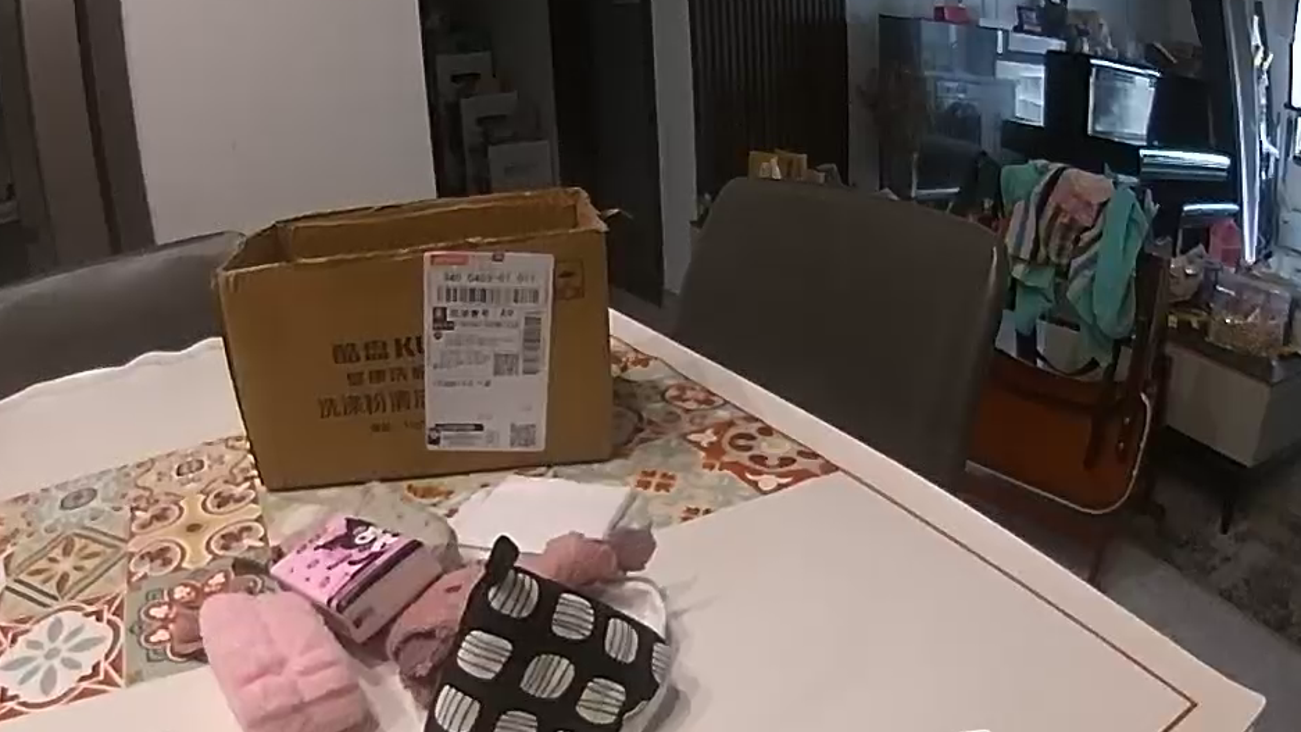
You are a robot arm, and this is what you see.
- With the cardboard box @ <376, 328> in the right hand and the dusty pink cloth @ <283, 672> in the left, each pinched across its width, which hand has the larger gap between its fingers, right arm or left arm?
- Right arm
- Would the cardboard box @ <376, 328> fit inside a box that only just holds the dusty pink cloth @ <283, 672>?
- No
